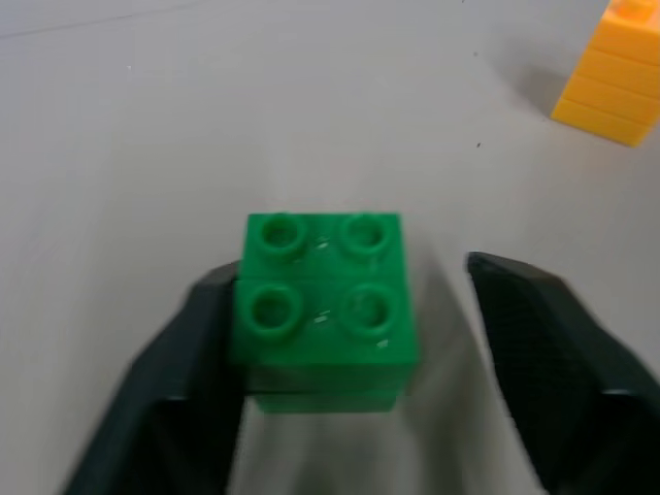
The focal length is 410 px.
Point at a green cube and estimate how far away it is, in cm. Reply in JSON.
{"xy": [325, 309], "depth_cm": 7.4}
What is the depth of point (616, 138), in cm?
13.9
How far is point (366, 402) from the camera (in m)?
0.09
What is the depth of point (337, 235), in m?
0.08
